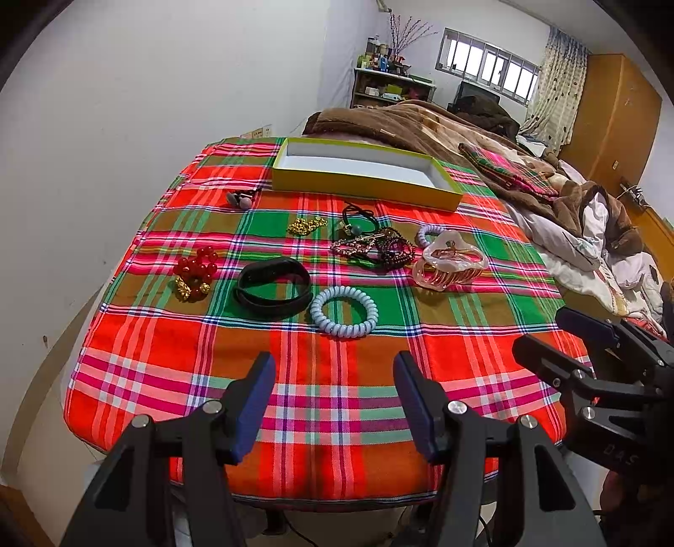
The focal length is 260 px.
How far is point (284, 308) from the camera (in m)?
0.20
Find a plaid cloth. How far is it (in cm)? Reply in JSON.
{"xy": [333, 443], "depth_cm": 14.5}
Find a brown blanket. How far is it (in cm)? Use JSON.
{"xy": [415, 126], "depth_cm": 69.4}
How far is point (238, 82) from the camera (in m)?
0.84
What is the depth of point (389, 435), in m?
0.15
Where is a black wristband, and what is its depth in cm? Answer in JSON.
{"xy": [263, 272], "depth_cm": 22.1}
